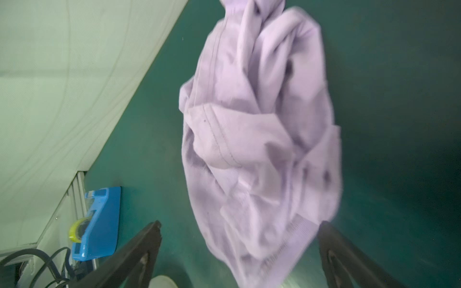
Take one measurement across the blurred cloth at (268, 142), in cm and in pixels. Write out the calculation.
Physical size ≈ 18.3 cm
Endpoints: (181, 147), (340, 138)
Apparent size = √((340 - 181)² + (147 - 138)²) = 159 px
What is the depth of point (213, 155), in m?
0.150
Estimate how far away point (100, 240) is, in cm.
29.9
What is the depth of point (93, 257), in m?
0.289
